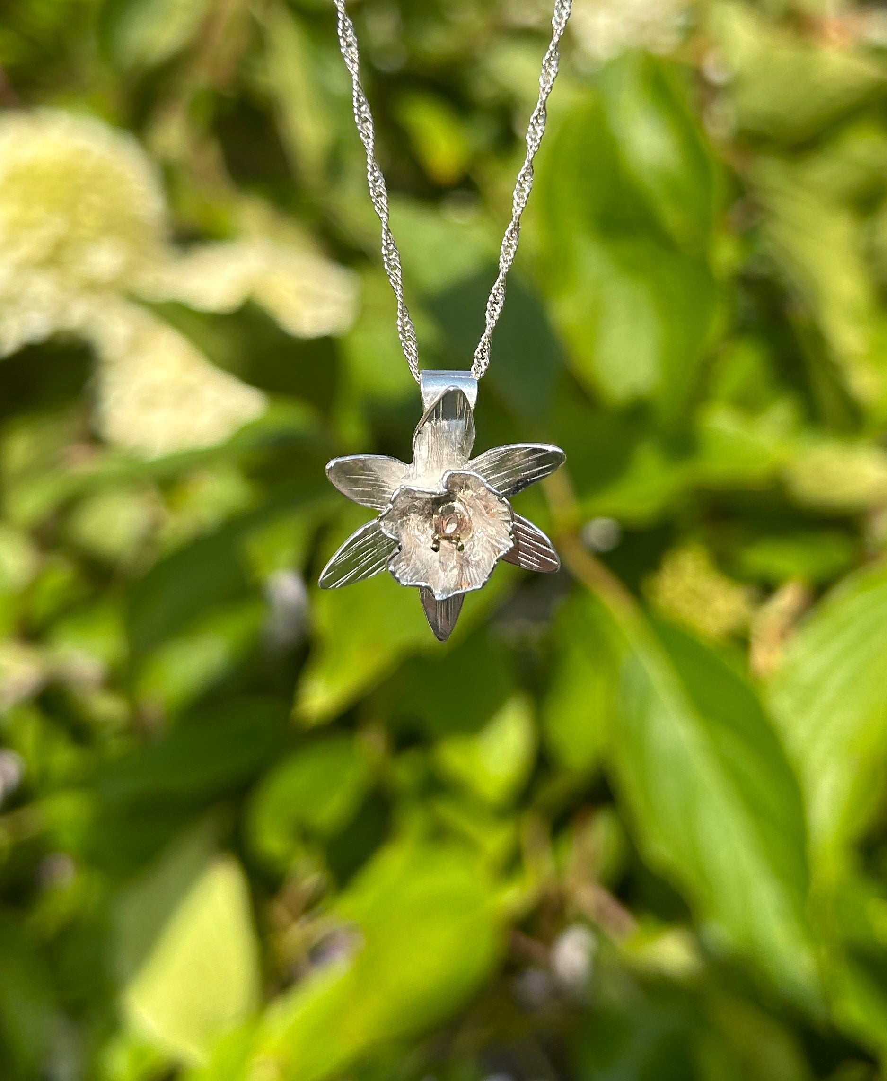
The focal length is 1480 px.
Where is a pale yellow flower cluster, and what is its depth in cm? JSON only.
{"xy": [700, 594], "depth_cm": 34.2}
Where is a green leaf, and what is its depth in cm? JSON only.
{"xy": [714, 801], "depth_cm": 30.0}
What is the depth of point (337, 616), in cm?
28.8
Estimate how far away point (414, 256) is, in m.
0.324
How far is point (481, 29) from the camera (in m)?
0.440
